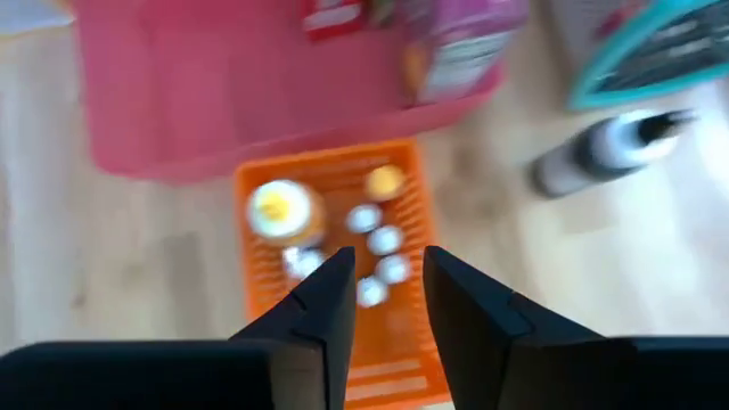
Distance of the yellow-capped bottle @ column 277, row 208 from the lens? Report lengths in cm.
roughly 17.1 cm
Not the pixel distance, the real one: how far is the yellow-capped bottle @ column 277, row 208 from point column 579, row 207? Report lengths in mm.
roughly 228 mm
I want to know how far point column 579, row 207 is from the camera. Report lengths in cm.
roughly 27.6 cm
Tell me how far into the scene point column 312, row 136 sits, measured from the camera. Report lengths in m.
roughly 0.220 m
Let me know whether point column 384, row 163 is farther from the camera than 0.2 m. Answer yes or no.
yes
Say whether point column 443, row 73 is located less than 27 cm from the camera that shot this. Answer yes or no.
yes
